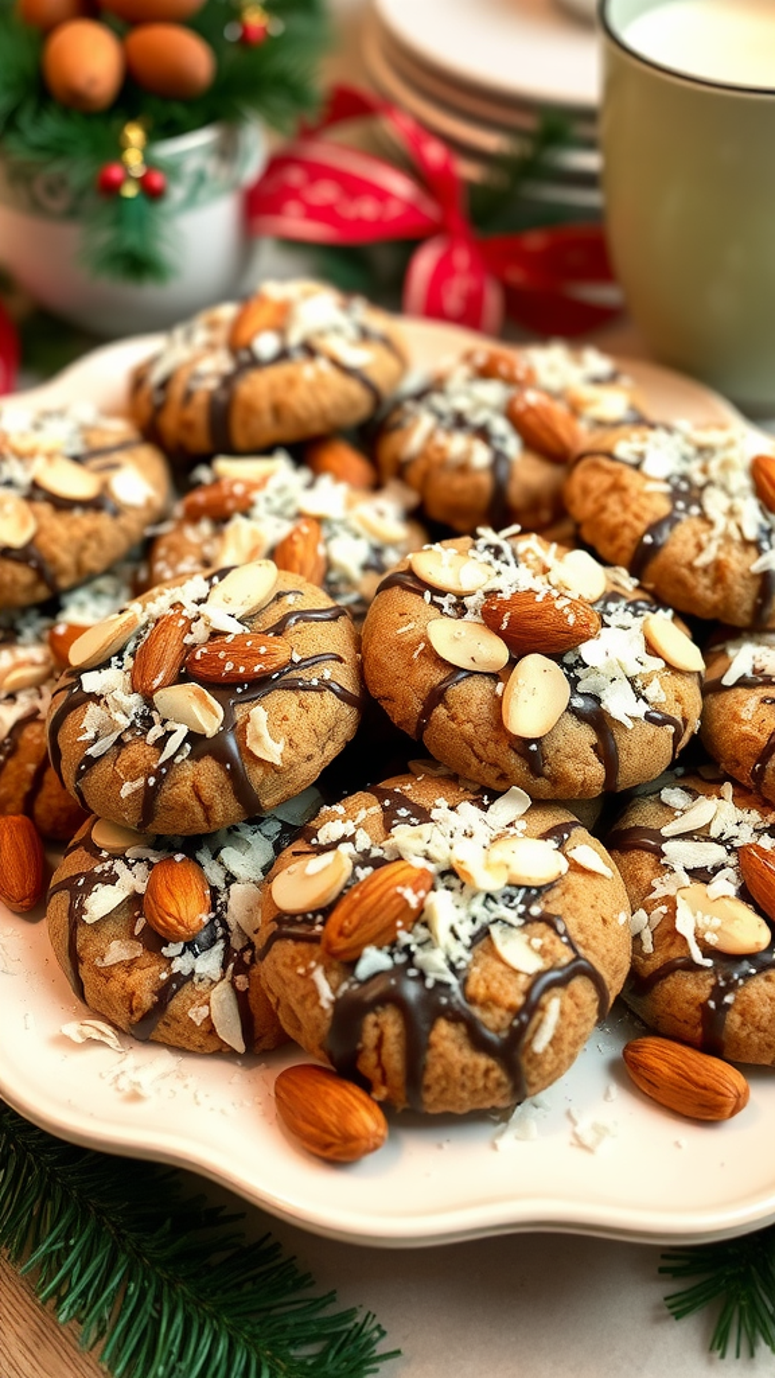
Query: What's the actual width across the almond joy cookie located at (443, 941)?
a: 2.9 cm b: 13.4 cm c: 28.7 cm d: 6.2 cm
Result: d
Query: How far off is the almond joy cookie located at (443, 941) from whoever took this picture?
a: 33.4 cm b: 63.4 cm
Result: a
Query: How far do you reckon the almond joy cookie located at (443, 941) is from the red ribbon located at (440, 222)?
a: 26.8 cm b: 12.8 cm c: 38.7 cm d: 18.5 cm
Result: a
